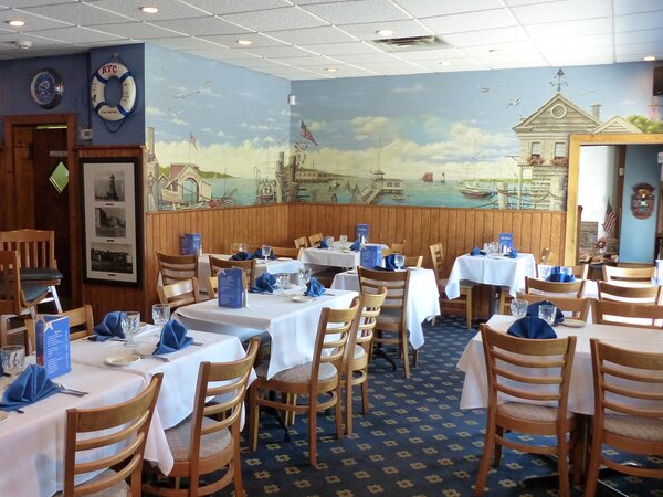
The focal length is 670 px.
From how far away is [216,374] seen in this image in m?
2.70

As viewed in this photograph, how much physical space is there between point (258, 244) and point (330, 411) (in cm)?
443

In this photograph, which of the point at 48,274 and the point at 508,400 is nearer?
the point at 508,400

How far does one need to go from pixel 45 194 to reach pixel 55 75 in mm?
1537

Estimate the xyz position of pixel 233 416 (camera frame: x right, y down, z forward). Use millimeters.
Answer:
(-430, 740, 2933)

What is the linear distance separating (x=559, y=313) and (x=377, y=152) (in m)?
5.15

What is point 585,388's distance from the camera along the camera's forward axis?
342cm

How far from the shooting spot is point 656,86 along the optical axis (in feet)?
24.2

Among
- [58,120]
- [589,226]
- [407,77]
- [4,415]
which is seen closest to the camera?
[4,415]

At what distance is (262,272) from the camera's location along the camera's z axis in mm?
6415

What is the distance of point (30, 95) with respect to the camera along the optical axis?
24.3 ft

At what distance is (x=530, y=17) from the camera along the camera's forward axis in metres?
5.45

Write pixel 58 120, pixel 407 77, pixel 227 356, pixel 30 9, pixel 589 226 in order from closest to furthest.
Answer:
pixel 227 356, pixel 30 9, pixel 58 120, pixel 407 77, pixel 589 226

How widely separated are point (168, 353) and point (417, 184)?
237 inches

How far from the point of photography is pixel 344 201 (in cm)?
923

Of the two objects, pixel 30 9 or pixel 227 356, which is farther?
pixel 30 9

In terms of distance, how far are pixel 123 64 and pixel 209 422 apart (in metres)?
4.69

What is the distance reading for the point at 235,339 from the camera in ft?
11.6

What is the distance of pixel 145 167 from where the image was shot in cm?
675

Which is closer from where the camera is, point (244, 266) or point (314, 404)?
point (314, 404)

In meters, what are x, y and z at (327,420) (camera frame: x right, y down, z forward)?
(-0.03, 1.16, 4.55)

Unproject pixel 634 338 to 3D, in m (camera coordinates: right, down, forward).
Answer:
(1.68, 0.50, 3.81)

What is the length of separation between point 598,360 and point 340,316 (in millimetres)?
1377
